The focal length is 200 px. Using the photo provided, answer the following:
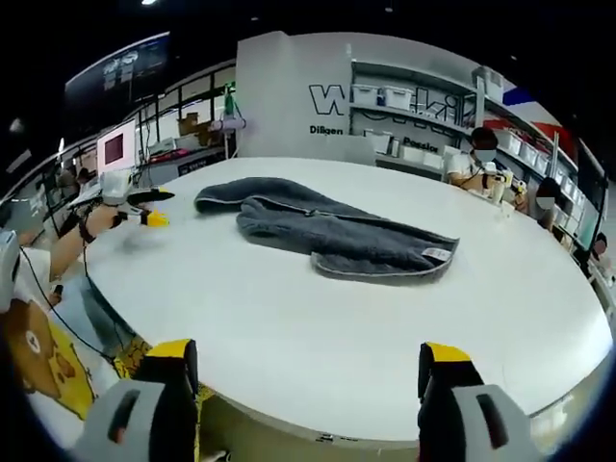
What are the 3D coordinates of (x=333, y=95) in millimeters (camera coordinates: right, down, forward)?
(334, -2079, 2214)

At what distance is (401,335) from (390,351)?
0.096 ft

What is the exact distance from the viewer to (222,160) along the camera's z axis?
2631 millimetres

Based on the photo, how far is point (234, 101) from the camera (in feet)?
6.822

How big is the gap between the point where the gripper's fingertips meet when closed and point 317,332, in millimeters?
101

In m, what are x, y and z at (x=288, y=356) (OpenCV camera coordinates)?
(-0.022, 0.116, 0.191)

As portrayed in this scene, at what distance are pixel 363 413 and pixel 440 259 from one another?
0.914 ft

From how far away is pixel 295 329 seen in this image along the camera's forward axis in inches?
8.72

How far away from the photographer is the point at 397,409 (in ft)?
0.438

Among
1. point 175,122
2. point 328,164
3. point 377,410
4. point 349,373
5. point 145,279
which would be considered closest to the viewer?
point 377,410

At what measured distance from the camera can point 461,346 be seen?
7.18 inches

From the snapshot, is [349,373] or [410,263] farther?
[410,263]

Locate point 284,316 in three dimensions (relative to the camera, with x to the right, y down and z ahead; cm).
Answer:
(-3.1, 8.6, 23.8)

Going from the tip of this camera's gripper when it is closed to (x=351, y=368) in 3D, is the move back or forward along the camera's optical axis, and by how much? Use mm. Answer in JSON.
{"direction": "forward", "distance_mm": 51}

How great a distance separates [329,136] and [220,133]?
1634 mm

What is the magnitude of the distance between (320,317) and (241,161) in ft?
4.029

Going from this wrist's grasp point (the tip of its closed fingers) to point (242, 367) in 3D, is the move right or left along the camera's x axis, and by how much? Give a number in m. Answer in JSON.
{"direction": "left", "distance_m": 0.081}

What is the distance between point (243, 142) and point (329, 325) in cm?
324.5

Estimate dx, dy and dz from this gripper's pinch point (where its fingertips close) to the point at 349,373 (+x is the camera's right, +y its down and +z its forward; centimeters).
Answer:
(3.0, 7.4, 4.6)

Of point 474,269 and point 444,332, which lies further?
point 474,269

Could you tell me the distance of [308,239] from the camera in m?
0.335

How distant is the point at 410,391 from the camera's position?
14.8 cm

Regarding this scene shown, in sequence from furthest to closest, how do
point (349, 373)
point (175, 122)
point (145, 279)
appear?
point (175, 122)
point (145, 279)
point (349, 373)

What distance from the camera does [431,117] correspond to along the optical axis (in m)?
1.536

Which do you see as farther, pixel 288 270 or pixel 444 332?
pixel 288 270

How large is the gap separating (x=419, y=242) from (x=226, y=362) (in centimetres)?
38.5

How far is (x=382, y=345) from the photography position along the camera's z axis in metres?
0.201
